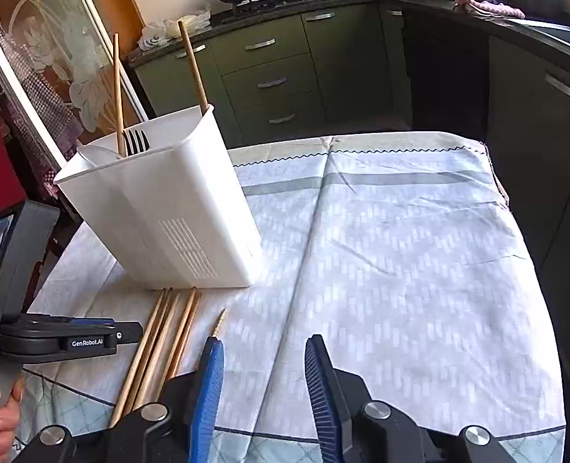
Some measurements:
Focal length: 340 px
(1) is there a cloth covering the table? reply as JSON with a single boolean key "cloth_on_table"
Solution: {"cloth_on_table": true}
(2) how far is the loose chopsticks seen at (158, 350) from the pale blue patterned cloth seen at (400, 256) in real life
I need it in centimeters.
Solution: About 23.4 cm.
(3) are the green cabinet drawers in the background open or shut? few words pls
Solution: shut
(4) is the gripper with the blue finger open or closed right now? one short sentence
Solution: The gripper is open.
